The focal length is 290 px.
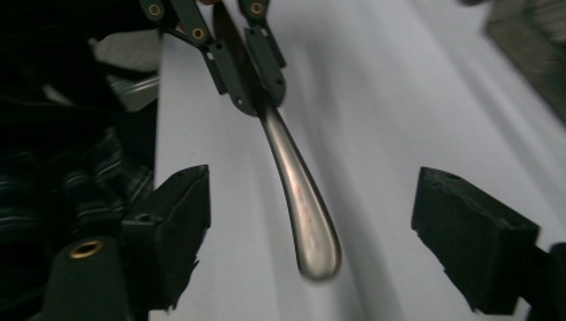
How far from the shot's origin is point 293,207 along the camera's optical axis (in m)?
0.12

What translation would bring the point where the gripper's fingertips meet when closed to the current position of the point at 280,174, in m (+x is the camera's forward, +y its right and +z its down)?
(0.022, -0.010, 0.000)

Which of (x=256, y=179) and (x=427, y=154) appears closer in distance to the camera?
(x=427, y=154)

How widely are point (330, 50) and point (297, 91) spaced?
4.8 centimetres

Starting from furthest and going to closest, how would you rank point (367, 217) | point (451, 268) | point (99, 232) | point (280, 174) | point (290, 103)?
point (99, 232) > point (290, 103) > point (367, 217) > point (280, 174) > point (451, 268)

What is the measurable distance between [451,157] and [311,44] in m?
0.14

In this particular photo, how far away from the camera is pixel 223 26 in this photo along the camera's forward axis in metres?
0.16

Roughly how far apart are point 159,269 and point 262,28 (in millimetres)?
133

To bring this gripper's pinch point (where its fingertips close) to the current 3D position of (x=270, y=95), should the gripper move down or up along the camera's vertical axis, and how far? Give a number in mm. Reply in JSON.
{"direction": "up", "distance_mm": 41}

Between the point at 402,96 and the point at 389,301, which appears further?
the point at 402,96

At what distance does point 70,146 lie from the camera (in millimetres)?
344

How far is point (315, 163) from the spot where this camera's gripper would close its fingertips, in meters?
0.08

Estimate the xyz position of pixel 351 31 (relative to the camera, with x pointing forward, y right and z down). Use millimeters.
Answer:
(242, 58, -108)

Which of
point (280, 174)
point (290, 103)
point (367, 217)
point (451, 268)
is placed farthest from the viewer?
point (290, 103)

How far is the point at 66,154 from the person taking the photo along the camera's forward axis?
34.0cm

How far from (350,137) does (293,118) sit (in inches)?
1.78

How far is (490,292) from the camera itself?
0.214ft

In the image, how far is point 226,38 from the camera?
0.16 meters

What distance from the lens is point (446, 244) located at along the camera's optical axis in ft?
0.26

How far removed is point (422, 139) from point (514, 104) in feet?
0.19

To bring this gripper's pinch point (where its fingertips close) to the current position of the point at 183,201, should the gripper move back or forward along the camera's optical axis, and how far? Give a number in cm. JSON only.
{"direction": "back", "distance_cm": 4.0}

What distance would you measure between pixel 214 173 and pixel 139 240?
0.15 m

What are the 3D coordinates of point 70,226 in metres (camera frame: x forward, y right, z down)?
(0.289, -0.213, 0.066)

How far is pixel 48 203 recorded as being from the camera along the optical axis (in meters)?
0.28

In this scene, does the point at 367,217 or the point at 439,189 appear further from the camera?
the point at 367,217

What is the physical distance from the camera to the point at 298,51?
246mm

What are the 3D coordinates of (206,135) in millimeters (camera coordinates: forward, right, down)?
(226, -60, -19)
